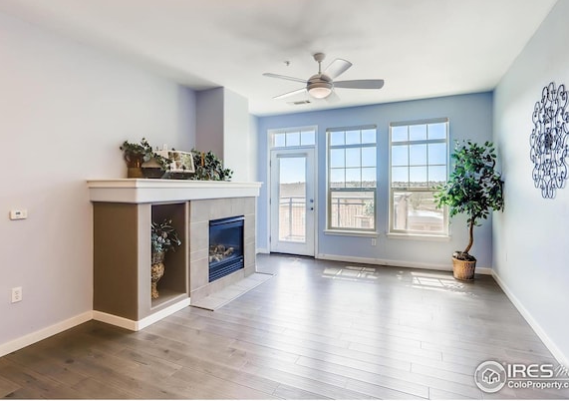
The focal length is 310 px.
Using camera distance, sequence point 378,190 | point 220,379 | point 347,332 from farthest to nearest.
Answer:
point 378,190, point 347,332, point 220,379

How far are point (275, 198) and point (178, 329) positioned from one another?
3677 mm

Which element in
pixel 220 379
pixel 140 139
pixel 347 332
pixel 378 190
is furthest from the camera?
pixel 378 190

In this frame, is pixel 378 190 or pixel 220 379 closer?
pixel 220 379

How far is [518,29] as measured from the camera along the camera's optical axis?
2888 millimetres

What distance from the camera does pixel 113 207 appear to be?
119 inches

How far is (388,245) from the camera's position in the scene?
536 centimetres

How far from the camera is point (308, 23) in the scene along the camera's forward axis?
8.97ft

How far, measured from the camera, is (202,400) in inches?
75.7

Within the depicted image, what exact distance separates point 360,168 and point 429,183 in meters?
1.16

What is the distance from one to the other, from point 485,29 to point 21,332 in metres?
4.86

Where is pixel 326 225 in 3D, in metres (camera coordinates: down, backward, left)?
(0.47, -5.82, -0.77)

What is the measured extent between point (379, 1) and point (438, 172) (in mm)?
3398

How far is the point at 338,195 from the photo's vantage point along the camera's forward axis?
19.0ft

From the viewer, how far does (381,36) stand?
298 cm

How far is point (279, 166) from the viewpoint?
20.5 feet

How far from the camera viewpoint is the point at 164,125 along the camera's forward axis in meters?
4.06

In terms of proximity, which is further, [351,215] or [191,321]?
[351,215]

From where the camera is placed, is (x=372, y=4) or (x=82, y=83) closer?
(x=372, y=4)

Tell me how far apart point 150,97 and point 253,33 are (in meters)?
1.68

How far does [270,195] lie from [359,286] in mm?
2772

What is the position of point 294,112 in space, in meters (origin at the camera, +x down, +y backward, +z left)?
(-1.67, -5.91, -0.19)

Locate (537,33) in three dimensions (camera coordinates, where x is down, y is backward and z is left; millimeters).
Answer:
(-1521, -2884, -2304)
